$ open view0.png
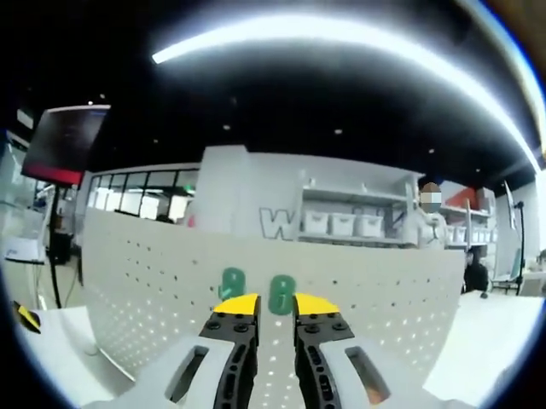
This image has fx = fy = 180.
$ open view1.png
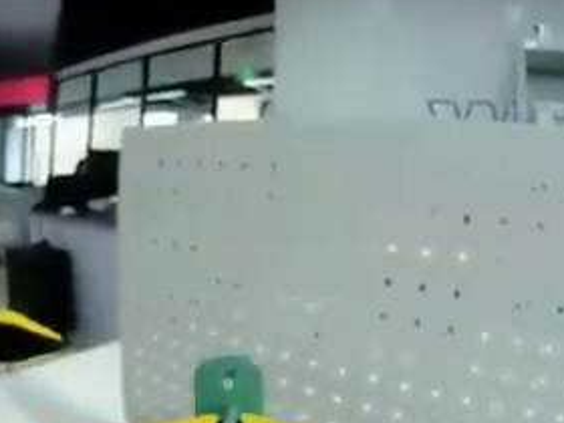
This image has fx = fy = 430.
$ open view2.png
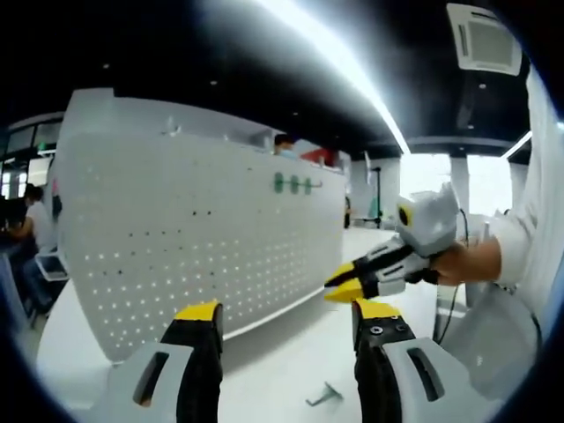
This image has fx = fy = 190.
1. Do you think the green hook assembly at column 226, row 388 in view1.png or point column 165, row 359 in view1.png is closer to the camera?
Of point column 165, row 359 in view1.png and the green hook assembly at column 226, row 388 in view1.png, the one nearer the lens is the green hook assembly at column 226, row 388 in view1.png.
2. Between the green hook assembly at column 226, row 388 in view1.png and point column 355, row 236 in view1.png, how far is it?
The distance separating point column 355, row 236 in view1.png and the green hook assembly at column 226, row 388 in view1.png is roughly 0.19 meters.
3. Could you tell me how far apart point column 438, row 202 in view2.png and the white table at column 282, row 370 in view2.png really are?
The vector from point column 438, row 202 in view2.png to the white table at column 282, row 370 in view2.png has a length of 0.33 meters.
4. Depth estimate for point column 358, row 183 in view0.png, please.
Point column 358, row 183 in view0.png has a depth from the camera of 2.69 meters.
